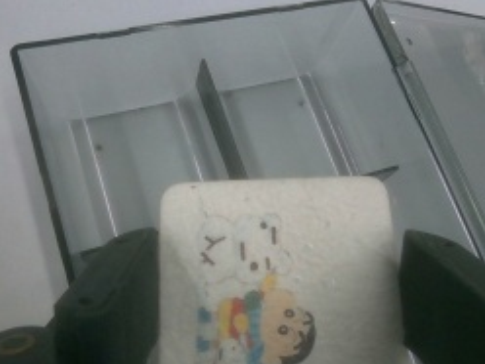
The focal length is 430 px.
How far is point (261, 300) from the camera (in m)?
0.09
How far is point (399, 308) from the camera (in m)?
0.09
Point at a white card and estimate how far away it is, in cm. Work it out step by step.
Position in the image: (280, 335)
Endpoints: (160, 304), (397, 294)
Span in the image = √((397 - 160)² + (304 - 294)²) = 237 px
Actual span ≈ 5.1 cm
Depth = focal length · actual span / span in the image = 430 · 5.1 / 237 = 9.3 cm
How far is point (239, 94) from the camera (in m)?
0.18
